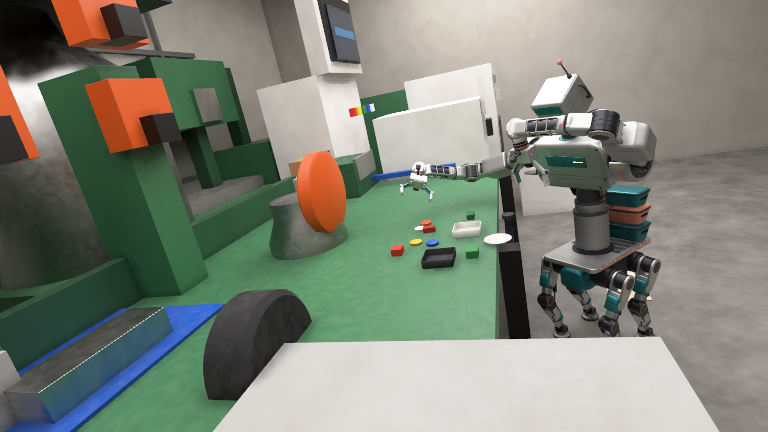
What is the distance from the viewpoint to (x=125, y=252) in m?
1.921

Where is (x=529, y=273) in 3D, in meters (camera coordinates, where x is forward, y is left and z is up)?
(3.158, -1.141, -0.451)

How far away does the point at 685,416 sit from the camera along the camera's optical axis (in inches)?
28.33

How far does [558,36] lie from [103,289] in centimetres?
566.3

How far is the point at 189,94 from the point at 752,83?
6.415 meters

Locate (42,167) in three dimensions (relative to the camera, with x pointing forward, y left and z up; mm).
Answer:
(2162, 1833, 260)

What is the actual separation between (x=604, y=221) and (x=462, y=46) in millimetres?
4364

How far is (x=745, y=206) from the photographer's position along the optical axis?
11.585 feet

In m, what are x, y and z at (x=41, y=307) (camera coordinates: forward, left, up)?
(1.561, 1.327, -0.355)

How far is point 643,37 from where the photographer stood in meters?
5.064

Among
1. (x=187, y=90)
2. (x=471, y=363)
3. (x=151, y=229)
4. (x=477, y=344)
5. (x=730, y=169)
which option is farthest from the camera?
(x=730, y=169)

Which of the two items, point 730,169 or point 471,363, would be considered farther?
point 730,169

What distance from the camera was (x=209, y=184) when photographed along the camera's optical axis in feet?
13.338

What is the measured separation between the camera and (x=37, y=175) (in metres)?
2.159

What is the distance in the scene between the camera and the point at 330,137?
3.862 meters

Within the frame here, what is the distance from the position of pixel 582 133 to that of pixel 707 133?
5133 mm

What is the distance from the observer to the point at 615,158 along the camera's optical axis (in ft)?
5.281

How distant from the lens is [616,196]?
2.073 m

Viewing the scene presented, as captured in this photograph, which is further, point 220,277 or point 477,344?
point 220,277

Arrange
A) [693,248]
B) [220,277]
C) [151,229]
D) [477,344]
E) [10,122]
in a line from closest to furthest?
[477,344]
[10,122]
[151,229]
[220,277]
[693,248]

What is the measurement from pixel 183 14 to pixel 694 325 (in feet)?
17.955

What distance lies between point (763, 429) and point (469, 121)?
244.1 centimetres

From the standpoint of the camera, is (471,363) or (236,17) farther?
(236,17)
